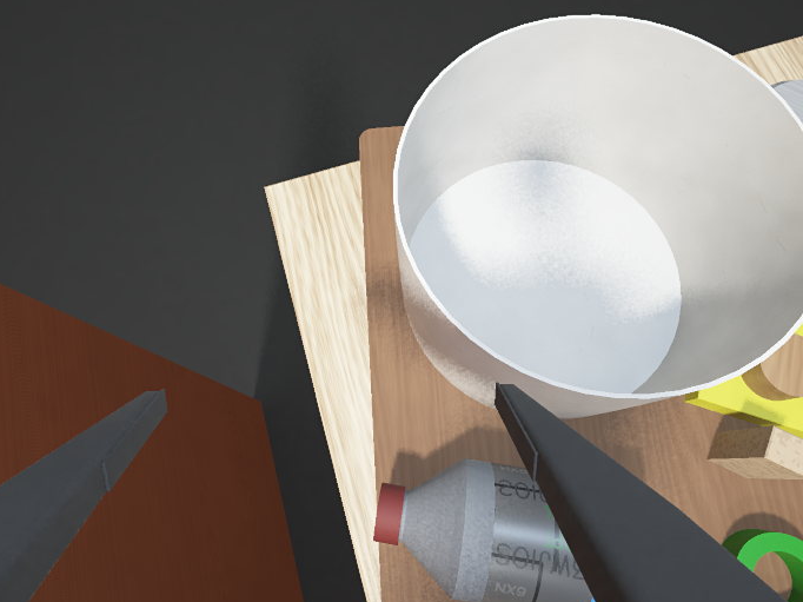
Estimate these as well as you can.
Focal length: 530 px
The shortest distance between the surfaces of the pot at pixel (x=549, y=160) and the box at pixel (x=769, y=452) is 4.6 cm.
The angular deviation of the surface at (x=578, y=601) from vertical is 51°.
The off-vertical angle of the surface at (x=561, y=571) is 75°.
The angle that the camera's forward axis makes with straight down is 17°.
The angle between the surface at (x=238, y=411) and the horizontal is 90°.
